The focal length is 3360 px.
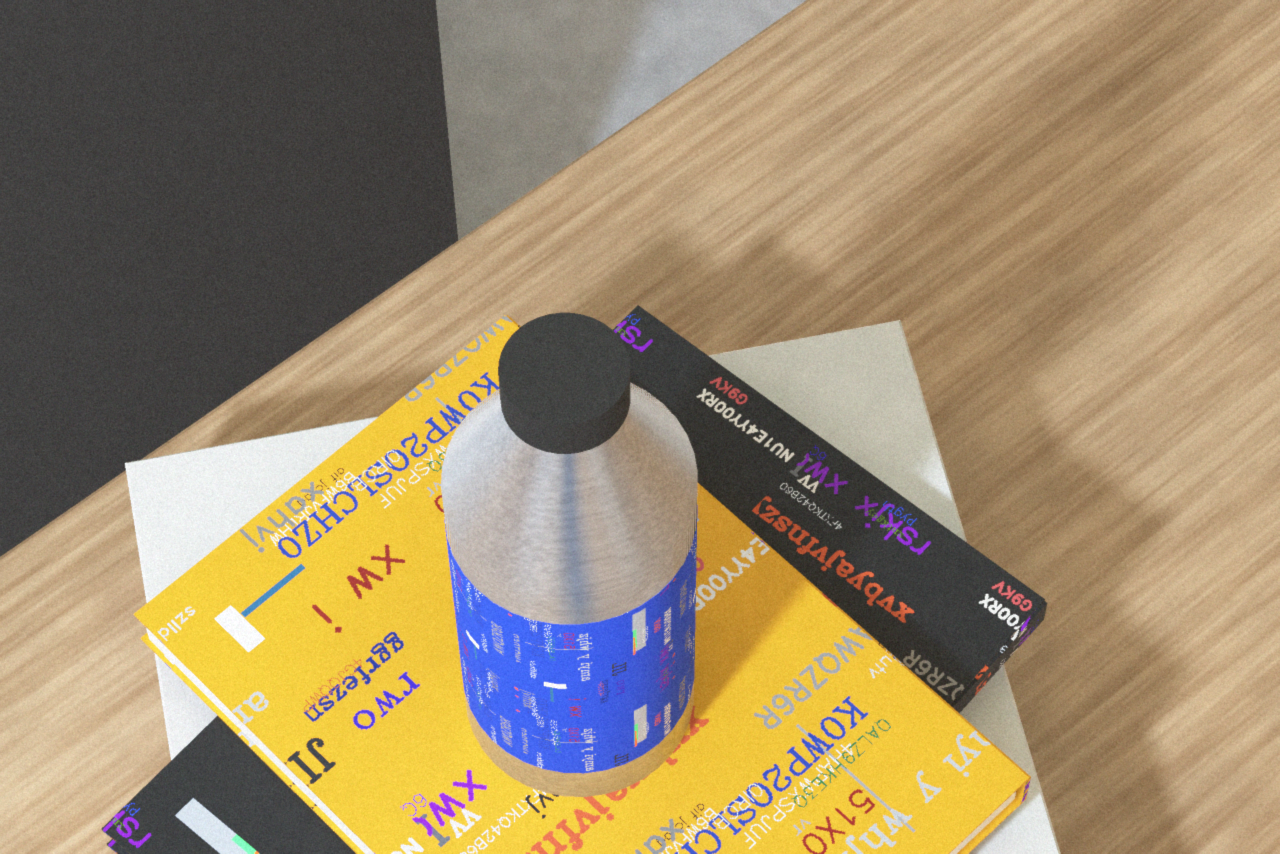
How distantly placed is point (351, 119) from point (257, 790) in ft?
2.653

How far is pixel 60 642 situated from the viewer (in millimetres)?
999

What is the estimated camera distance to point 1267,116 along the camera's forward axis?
1095mm

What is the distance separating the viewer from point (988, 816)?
885mm

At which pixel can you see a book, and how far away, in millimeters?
(398,746), 896 millimeters

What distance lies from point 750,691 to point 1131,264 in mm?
239

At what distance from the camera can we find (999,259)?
1067 millimetres

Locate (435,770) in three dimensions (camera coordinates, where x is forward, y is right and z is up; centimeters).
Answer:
(89.2, -5.4, -9.1)

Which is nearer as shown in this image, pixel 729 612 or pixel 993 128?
pixel 729 612

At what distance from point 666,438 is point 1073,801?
23.7 centimetres

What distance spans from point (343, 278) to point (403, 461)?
33.26 inches

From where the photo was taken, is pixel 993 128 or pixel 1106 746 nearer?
pixel 1106 746

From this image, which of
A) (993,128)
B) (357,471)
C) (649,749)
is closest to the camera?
(649,749)

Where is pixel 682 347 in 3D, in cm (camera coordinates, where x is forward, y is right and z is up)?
(97.8, 1.2, 2.3)

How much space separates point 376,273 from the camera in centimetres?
179.7

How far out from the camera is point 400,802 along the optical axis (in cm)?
88.8

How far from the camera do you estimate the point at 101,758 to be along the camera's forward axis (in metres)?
0.980

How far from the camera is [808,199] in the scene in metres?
1.080
